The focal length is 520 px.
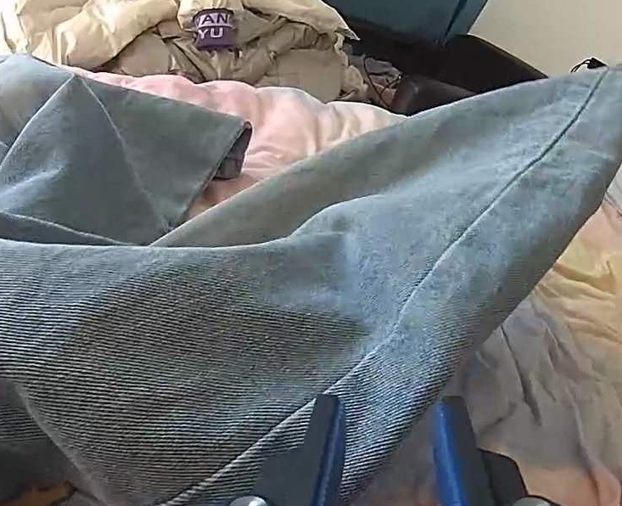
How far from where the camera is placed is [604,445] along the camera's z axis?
362mm

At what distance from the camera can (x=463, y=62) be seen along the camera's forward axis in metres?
1.762

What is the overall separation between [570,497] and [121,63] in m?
0.976

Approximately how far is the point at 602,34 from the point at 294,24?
103.8 centimetres

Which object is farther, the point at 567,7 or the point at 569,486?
the point at 567,7

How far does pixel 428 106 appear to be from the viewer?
112.6cm

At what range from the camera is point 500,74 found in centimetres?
163.9

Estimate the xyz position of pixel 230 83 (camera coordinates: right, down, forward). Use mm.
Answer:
(-101, -204, 603)

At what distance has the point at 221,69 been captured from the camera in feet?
3.277

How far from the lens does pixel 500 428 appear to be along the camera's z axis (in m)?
0.333

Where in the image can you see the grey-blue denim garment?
[114,328]

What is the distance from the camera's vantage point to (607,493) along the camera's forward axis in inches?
12.07

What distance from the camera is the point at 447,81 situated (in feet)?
5.862

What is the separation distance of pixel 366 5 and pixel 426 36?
12.64 inches

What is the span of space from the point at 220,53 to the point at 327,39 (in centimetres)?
32.0

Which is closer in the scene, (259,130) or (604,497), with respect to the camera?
(604,497)

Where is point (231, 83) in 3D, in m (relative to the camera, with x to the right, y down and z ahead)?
(-0.100, -0.204, 0.603)

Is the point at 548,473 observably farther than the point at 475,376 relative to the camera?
No
